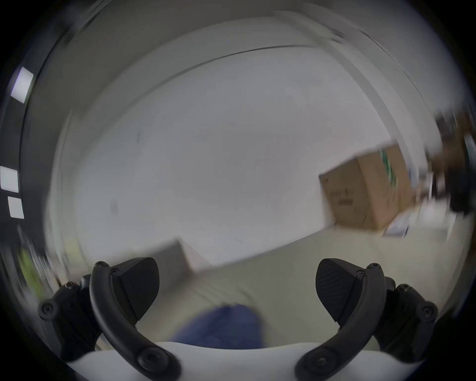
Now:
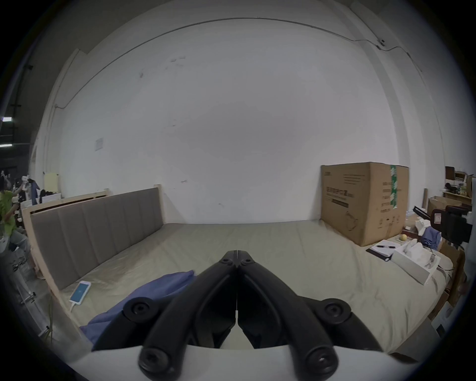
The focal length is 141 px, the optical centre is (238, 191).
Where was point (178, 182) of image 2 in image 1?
[195, 232]
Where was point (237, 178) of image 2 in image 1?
[247, 214]
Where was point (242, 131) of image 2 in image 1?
[238, 171]
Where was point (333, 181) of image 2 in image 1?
[333, 185]
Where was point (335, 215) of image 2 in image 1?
[346, 215]
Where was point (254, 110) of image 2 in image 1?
[243, 148]
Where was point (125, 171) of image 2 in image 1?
[144, 231]
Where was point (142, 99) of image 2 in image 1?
[143, 164]
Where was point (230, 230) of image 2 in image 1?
[253, 261]
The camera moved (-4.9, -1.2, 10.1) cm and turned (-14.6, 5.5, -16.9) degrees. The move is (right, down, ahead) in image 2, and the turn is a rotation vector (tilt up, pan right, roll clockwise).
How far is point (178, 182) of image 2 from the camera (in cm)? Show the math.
Same point in image 1: (195, 232)
Lens distortion: small
Corrected for the turn = (195, 232) rotated by (14.6, -5.5, 16.9) degrees = (176, 180)
Parallax in x = 176 - 178 = -2 px, too small to triangulate
Estimated depth ≈ 122.9 cm
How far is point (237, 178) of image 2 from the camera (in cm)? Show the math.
Same point in image 1: (247, 214)
Lens distortion: small
Corrected for the turn = (247, 214) rotated by (14.6, -5.5, 16.9) degrees = (232, 178)
Parallax in x = 232 - 237 = -5 px, too small to triangulate
Estimated depth ≈ 119.6 cm
